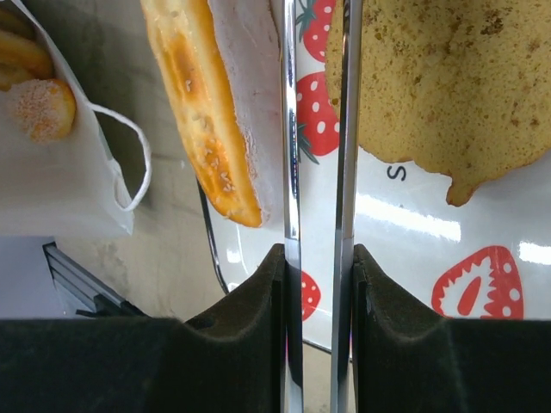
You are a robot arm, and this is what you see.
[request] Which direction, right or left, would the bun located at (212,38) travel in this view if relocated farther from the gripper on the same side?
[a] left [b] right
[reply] a
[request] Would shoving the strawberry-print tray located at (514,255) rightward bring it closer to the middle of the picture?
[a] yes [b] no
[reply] b
